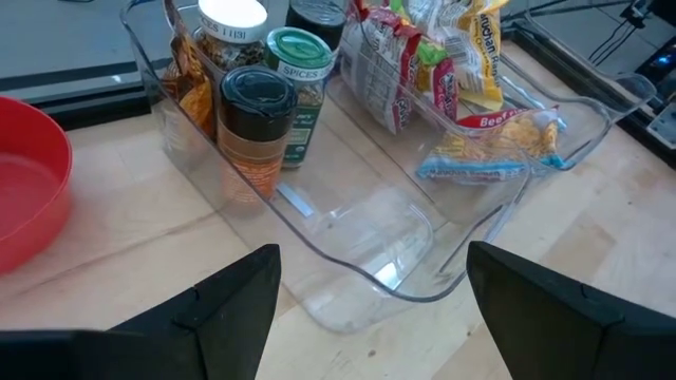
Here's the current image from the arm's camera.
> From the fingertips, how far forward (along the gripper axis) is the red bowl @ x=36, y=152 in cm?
13
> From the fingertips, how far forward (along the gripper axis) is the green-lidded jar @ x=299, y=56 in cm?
14
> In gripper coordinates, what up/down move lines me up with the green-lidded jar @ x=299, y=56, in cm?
up by 6
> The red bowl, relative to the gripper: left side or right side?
left
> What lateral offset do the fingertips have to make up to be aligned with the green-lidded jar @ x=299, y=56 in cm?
left by 4
